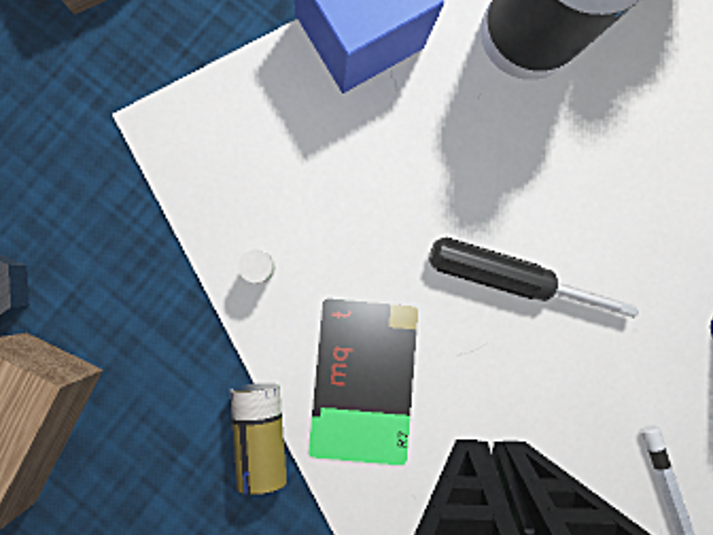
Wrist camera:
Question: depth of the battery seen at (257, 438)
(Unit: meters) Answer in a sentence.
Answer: In camera coordinates, the battery seen at (257, 438) has a depth of 0.308 m.

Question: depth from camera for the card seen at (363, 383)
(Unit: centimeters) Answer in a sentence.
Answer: The z-distance from the camera to the card seen at (363, 383) is 33.8 cm.

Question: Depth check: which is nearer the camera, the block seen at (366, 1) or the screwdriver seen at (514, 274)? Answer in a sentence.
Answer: Between the screwdriver seen at (514, 274) and the block seen at (366, 1), the nearer to the camera turns out to be the block.

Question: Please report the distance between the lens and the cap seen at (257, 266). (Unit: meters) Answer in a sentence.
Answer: The distance between the lens and the cap seen at (257, 266) is 0.309 m.

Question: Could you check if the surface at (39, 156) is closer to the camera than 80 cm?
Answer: Yes.

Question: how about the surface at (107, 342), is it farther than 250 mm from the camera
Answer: Yes.

